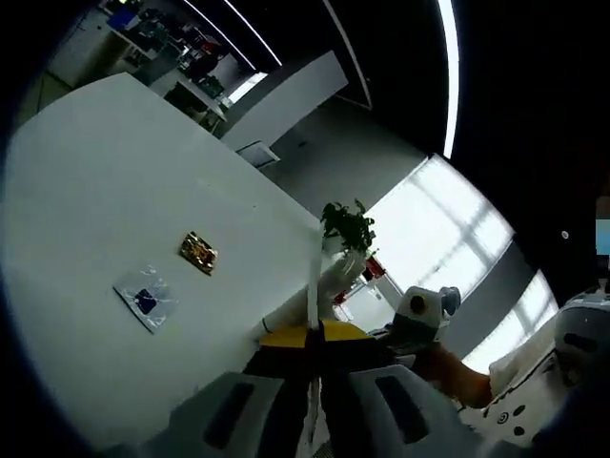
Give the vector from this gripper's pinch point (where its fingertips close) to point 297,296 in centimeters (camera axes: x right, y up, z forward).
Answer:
(-1.2, -3.2, 11.3)

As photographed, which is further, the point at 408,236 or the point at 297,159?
the point at 297,159

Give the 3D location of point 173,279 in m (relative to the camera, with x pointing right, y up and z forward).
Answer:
(-0.170, -0.063, 0.204)

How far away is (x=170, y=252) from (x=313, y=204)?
2743 mm

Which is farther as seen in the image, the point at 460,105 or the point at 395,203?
the point at 395,203

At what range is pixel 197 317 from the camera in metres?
0.196

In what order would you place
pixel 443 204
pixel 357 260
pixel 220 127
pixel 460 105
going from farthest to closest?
pixel 220 127, pixel 443 204, pixel 460 105, pixel 357 260

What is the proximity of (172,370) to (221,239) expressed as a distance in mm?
275

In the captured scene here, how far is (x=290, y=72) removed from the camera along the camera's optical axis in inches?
86.59

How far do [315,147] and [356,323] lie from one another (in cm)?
304.9

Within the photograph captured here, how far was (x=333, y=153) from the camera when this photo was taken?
3033 mm

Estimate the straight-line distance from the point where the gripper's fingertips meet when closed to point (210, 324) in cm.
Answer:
15.6

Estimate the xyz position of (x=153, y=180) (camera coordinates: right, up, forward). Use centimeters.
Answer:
(-28.5, 8.7, 28.0)

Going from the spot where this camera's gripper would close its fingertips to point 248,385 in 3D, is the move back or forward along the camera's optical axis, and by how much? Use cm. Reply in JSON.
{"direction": "back", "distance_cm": 7.5}

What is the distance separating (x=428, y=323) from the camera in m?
0.203

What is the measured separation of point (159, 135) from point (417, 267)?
2.596m

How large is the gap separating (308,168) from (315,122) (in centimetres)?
101.8

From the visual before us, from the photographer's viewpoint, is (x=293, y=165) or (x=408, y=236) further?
(x=293, y=165)

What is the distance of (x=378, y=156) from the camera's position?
9.031 feet

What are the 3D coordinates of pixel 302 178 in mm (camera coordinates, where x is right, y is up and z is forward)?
(-115, 781, 3105)

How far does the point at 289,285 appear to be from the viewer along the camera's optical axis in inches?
18.18

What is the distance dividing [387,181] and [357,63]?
1.799 m

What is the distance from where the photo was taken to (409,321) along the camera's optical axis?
0.228 m

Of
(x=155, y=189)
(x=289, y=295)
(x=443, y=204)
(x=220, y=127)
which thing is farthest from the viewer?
(x=220, y=127)

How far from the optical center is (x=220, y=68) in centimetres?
378.1

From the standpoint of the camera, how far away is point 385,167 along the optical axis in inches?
105.17

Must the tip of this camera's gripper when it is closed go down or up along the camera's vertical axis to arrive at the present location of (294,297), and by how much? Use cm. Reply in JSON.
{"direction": "down", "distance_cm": 3.4}
